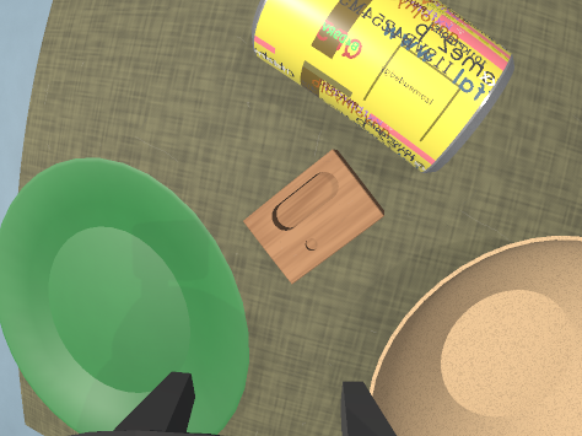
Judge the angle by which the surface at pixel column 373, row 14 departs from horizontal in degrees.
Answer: about 7 deg
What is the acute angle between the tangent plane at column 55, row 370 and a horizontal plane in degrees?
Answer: about 24 deg
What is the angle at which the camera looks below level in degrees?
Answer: about 76 deg
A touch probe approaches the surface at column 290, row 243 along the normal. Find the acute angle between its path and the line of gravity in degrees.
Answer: about 0 deg
